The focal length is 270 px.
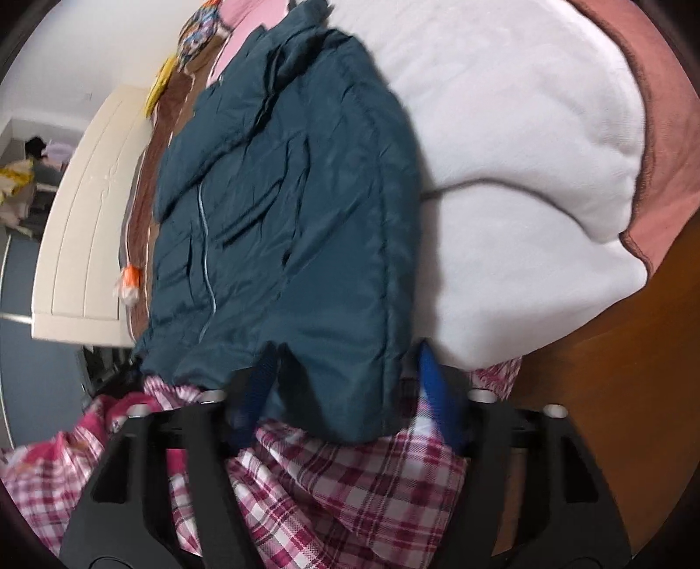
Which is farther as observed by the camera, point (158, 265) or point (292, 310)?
point (158, 265)

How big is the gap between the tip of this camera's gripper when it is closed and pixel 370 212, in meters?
0.070

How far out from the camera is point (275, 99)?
0.784ft

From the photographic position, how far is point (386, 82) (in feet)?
0.585

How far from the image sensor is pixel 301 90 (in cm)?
21.9

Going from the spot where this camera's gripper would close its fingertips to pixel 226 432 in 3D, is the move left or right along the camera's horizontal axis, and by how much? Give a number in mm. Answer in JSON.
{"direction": "left", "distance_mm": 37}

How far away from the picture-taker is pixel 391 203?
0.127 metres

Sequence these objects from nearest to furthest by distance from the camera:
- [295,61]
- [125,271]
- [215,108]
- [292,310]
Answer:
1. [292,310]
2. [295,61]
3. [215,108]
4. [125,271]

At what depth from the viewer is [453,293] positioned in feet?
0.452

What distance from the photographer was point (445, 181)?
14.4 centimetres

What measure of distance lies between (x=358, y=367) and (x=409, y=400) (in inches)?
1.49

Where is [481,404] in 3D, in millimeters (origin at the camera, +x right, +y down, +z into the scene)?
(42, 40, 69)

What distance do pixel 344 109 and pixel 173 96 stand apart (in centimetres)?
151.2

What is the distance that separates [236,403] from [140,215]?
44.15 inches

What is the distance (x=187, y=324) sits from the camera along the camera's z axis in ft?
1.044

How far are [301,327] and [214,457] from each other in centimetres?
8.3

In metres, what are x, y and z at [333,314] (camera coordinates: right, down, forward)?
(-0.006, 0.016, 0.120)

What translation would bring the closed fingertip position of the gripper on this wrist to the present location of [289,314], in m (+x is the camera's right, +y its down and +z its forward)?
(-0.032, -0.017, 0.010)

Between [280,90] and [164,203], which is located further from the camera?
[164,203]

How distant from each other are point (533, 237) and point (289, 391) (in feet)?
0.505

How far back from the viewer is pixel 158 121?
0.976m

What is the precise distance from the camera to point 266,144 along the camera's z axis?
0.768 feet

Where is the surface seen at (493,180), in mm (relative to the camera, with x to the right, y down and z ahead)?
(84, -56, 130)

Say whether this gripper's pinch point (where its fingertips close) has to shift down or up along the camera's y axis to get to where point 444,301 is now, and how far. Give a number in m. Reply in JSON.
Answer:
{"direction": "up", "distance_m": 0.024}

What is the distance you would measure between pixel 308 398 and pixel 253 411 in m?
0.037

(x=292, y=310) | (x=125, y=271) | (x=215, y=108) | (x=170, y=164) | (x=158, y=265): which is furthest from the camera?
(x=125, y=271)

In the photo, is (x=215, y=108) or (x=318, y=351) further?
(x=215, y=108)
